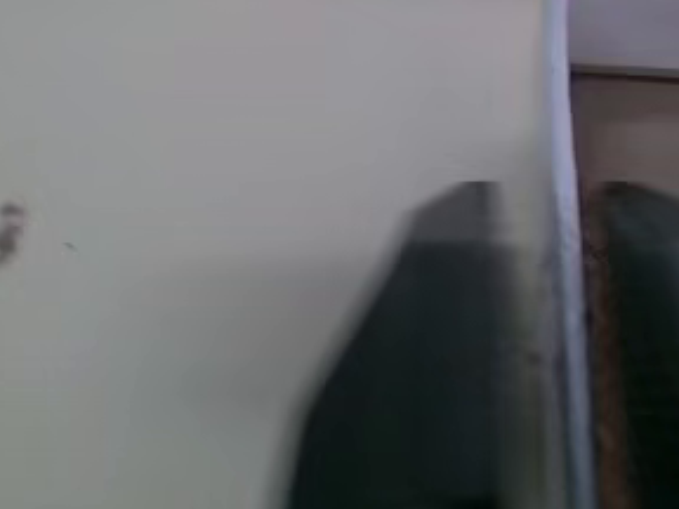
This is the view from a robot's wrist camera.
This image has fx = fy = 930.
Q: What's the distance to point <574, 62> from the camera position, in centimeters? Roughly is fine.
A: 11 cm
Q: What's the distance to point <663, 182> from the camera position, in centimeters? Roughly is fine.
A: 11 cm
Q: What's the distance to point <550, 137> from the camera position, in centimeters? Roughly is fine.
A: 10 cm
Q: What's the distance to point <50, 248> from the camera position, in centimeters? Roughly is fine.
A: 12 cm
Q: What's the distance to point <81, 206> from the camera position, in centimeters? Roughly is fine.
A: 12 cm
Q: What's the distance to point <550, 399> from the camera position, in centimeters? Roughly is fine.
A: 9 cm
